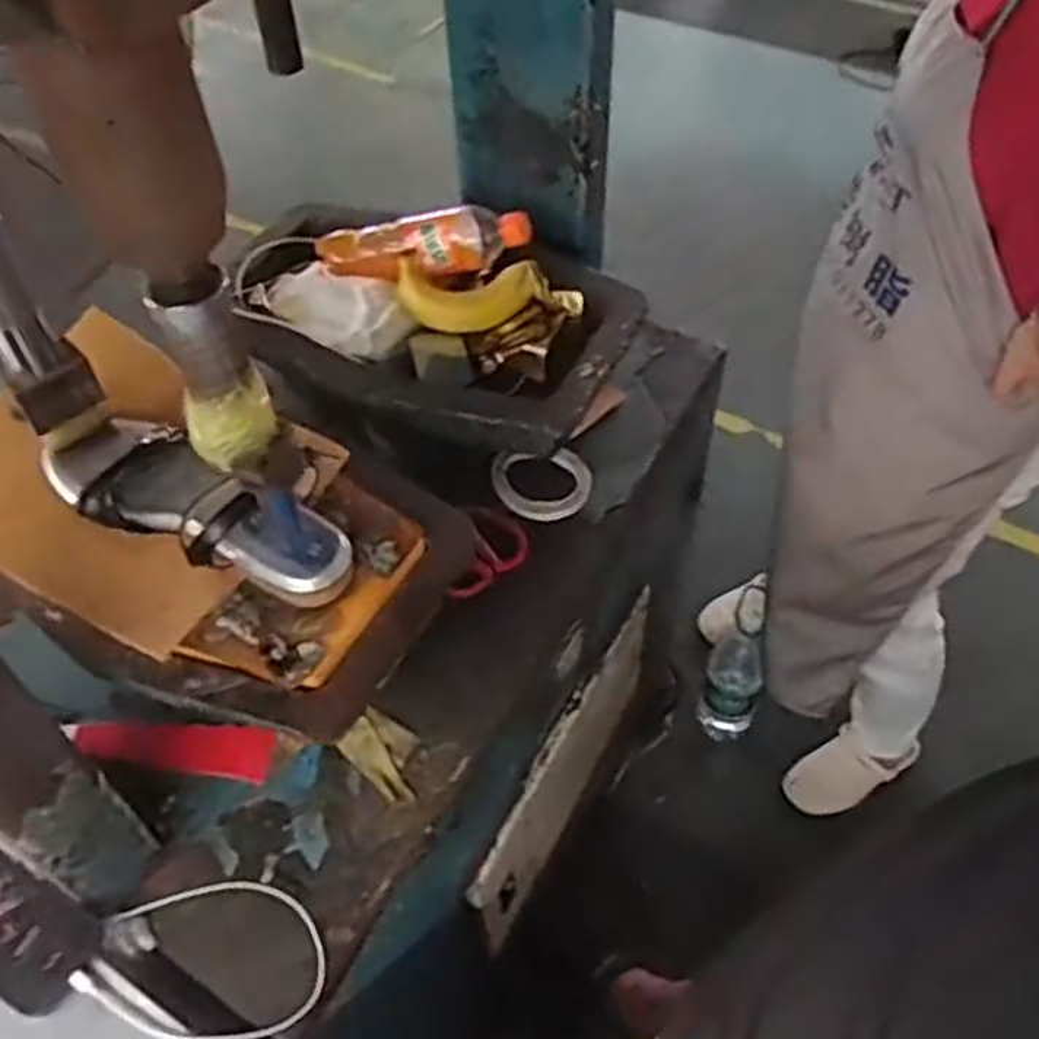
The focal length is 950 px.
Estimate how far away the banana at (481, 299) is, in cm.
96.6
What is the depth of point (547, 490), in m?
0.98
